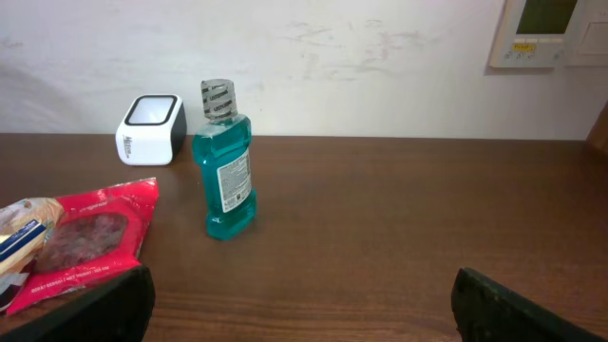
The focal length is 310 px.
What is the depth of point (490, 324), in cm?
7.7
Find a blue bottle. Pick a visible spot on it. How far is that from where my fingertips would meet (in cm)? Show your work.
Where the fingertips would meet: pixel (300, 283), depth ≈ 9.5 cm
Blue bottle: pixel (222, 138), depth ≈ 30.1 cm
Forward = object depth − fingertip depth = 30.1 − 9.5 = 20.6 cm
Right of the fingertips ≈ -7.6 cm
Down from the fingertips ≈ -6.6 cm
Distance = √(forward² + right² + down²) = √(20.6² + (-7.6)² + (-6.6)²) = 22.9 cm
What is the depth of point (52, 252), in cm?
30.2
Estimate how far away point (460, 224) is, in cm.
38.7
